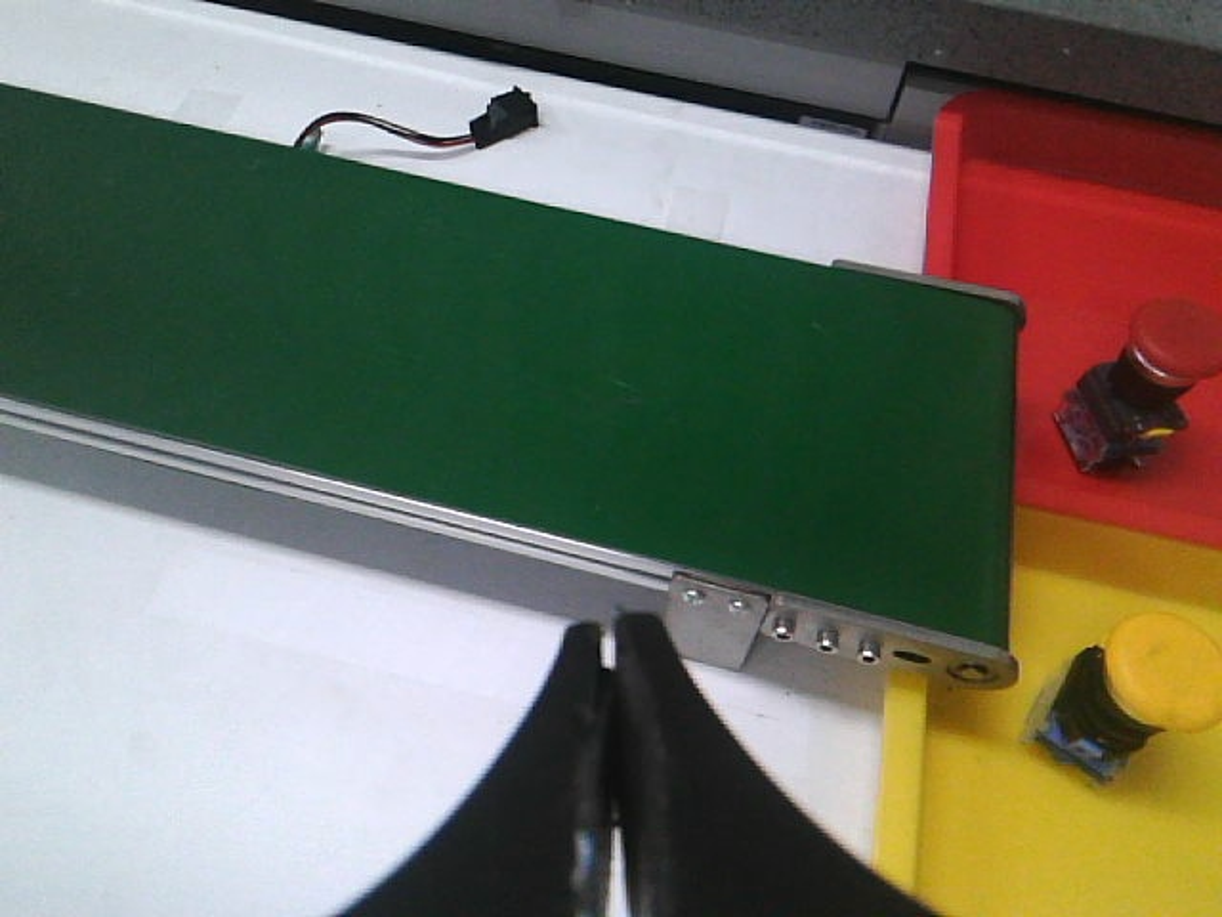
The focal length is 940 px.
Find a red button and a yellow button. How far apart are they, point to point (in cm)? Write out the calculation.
Red button: at (1173, 333), depth ≈ 36.2 cm
Yellow button: at (1159, 660), depth ≈ 29.6 cm
Offset across the image ≈ 11.8 cm
Depth offset = 36.2 − 29.6 = 6.6 cm
Total distance = √(offset across the image² + depth offset²) = √(11.8² + 6.6²) = 13.5 cm
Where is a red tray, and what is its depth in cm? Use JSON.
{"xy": [1079, 209], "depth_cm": 51.3}
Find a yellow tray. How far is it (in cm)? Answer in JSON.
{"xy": [990, 830], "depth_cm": 33.7}
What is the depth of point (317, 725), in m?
0.349
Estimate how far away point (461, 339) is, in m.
0.361
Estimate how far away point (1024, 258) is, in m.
0.489
